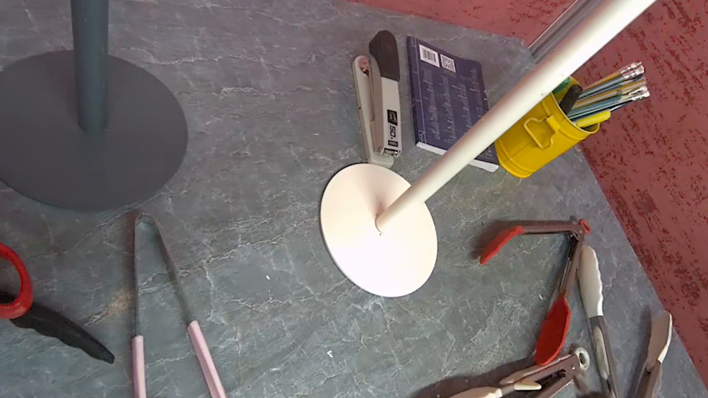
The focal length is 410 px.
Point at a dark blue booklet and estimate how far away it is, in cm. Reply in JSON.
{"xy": [449, 101], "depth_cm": 58.4}
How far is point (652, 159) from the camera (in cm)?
69.0
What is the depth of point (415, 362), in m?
0.385
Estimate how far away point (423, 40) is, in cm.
64.0
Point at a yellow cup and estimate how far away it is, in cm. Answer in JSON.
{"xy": [543, 134], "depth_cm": 53.5}
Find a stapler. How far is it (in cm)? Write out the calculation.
Position in the image: (376, 71)
Edges: (374, 37), (379, 165)
Size in the image = √((379 - 374)² + (165 - 37)²) = 128 px
Actual size ≈ 14.4 cm
Depth = focal length · actual size / size in the image = 410 · 14.4 / 128 = 46.1 cm
